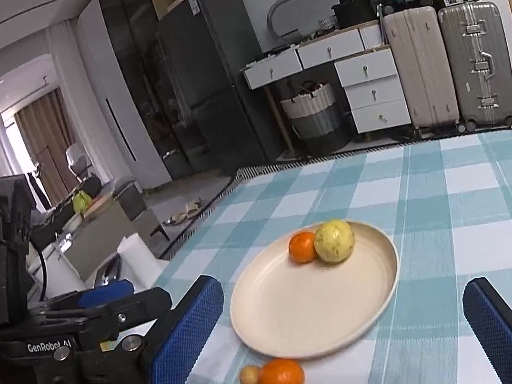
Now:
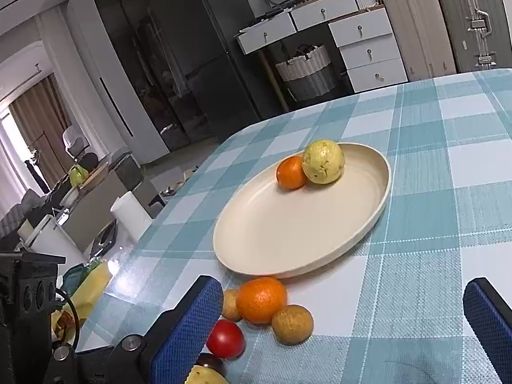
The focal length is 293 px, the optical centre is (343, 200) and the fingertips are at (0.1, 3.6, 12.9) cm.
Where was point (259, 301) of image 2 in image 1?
[280, 382]
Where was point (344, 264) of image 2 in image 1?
[354, 347]
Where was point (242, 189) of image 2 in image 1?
[255, 259]
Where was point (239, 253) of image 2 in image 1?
[256, 329]
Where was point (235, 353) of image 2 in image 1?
out of view
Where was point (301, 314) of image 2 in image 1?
out of view
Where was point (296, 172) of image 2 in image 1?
[308, 248]
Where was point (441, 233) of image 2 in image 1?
[442, 321]
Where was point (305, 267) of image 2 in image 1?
[320, 353]
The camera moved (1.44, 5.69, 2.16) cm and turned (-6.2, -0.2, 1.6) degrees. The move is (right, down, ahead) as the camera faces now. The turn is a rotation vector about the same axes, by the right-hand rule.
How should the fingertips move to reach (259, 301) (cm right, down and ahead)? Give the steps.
In image 1: (280, 382)
Lens distortion: too large to triangulate
Estimated depth ≈ 20.6 cm
Right of the camera ≈ -6.4 cm
Down from the camera ≈ 7.7 cm
From the fingertips = (right, down, depth) - fingertips = (-6.4, 7.7, 20.6) - (0.1, 3.6, 12.9) = (-6.5, 4.1, 7.7) cm
Is that point where the fingertips would close? no
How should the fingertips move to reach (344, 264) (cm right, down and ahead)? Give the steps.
In image 1: (354, 347)
Lens distortion: too large to triangulate
Estimated depth ≈ 24.8 cm
Right of the camera = (x - centre x) * depth / focal length = (344 - 343) * 24.8 / 293 = 0.1 cm
Down from the camera = (y - centre y) * depth / focal length = (264 - 200) * 24.8 / 293 = 5.4 cm
From the fingertips = (right, down, depth) - fingertips = (0.1, 5.4, 24.8) - (0.1, 3.6, 12.9) = (0.0, 1.8, 11.9) cm
Is that point where the fingertips would close? no
